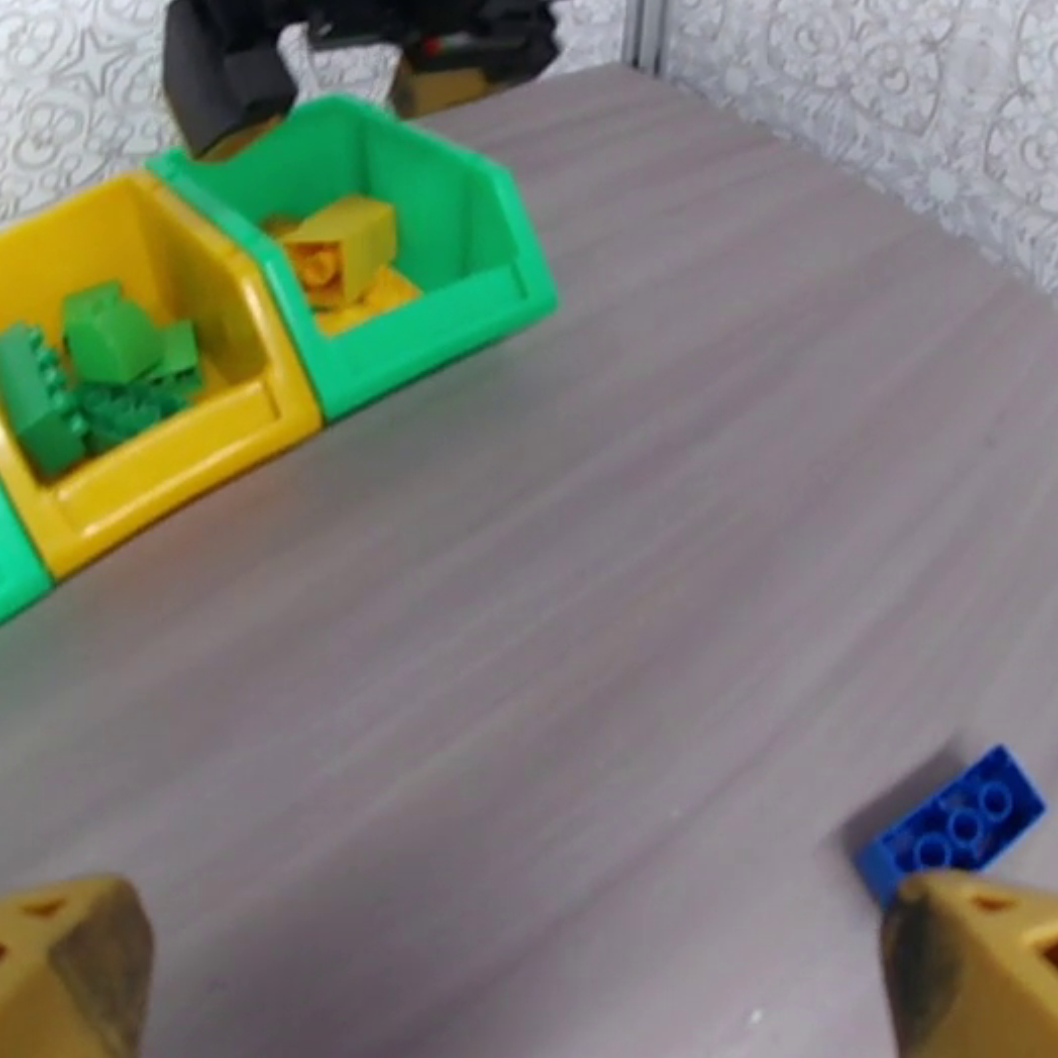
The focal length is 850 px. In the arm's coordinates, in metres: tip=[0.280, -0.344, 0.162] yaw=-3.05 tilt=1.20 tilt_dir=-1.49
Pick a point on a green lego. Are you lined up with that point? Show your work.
Green lego: pixel (37, 392)
Going straight down, the gripper lands at: (487, 1053)
Offset right in the picture ≈ -0.179 m
Offset up in the picture ≈ 0.209 m
Picture right, in the arm's axes = (cos(yaw), sin(yaw)) = (cos(-3.05), sin(-3.05)) = (-0.996, -0.091)
Picture up, in the arm's axes = (-sin(yaw), cos(yaw)) = (0.091, -0.996)
Move = offset right × picture right + offset up × picture up = -0.179 × (-0.996, -0.091) + 0.209 × (0.091, -0.996) = (0.197, -0.192) m
Goal = tip + move = (0.280, -0.344) + (0.197, -0.192) = (0.477, -0.536) m
Length of the move = √(0.197² + (-0.192)²) = 0.275 m
Lined up (within 0.02 m)? 0.275 ≥ 0.02, so no
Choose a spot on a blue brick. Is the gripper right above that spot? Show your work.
Blue brick: pixel (990, 806)
Going straight down, the gripper lands at: (487, 1053)
Offset right in the picture ≈ 0.167 m
Offset up in the picture ≈ 0.062 m
Picture right, in the arm's axes = (cos(yaw), sin(yaw)) = (cos(-3.05), sin(-3.05)) = (-0.996, -0.091)
Picture up, in the arm's axes = (-sin(yaw), cos(yaw)) = (0.091, -0.996)
Move = offset right × picture right + offset up × picture up = 0.167 × (-0.996, -0.091) + 0.062 × (0.091, -0.996) = (-0.161, -0.077) m
Goal = tip + move = (0.280, -0.344) + (-0.161, -0.077) = (0.119, -0.421) m
Length of the move = √((-0.161)² + (-0.077)²) = 0.178 m
Lined up (within 0.02 m)? 0.178 ≥ 0.02, so no
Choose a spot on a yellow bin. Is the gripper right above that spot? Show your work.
Yellow bin: pixel (126, 231)
Going straight down, the gripper lands at: (487, 1053)
Offset right in the picture ≈ -0.185 m
Offset up in the picture ≈ 0.337 m
Picture right, in the arm's axes = (cos(yaw), sin(yaw)) = (cos(-3.05), sin(-3.05)) = (-0.996, -0.091)
Picture up, in the arm's axes = (-sin(yaw), cos(yaw)) = (0.091, -0.996)
Move = offset right × picture right + offset up × picture up = -0.185 × (-0.996, -0.091) + 0.337 × (0.091, -0.996) = (0.215, -0.319) m
Goal = tip + move = (0.280, -0.344) + (0.215, -0.319) = (0.495, -0.663) m
Length of the move = √(0.215² + (-0.319)²) = 0.385 m
Lined up (within 0.02 m)? 0.385 ≥ 0.02, so no
